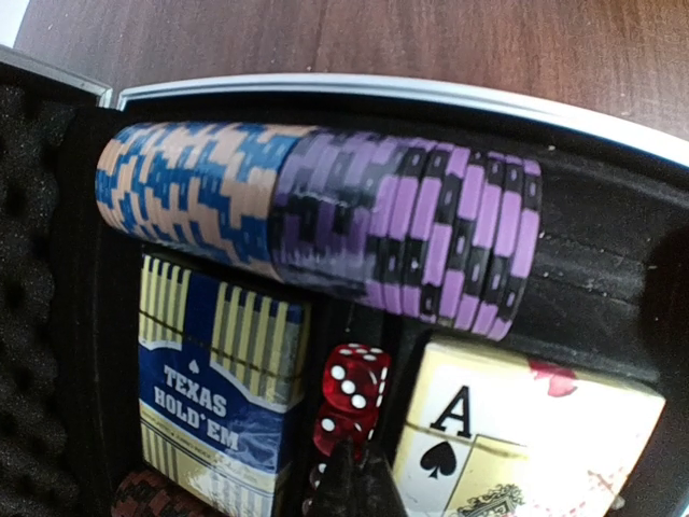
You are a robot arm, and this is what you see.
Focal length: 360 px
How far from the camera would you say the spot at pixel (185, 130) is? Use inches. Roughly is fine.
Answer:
About 3 inches.
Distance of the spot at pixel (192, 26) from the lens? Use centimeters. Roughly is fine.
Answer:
Looks like 13 centimeters.
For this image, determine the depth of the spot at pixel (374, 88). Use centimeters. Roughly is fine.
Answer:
It's 7 centimeters away.
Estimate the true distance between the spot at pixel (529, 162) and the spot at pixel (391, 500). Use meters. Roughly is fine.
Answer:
The distance is about 0.07 meters.
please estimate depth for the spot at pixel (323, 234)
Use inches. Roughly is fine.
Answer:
Somewhere near 3 inches.
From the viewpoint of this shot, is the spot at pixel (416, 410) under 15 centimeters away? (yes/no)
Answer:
Yes
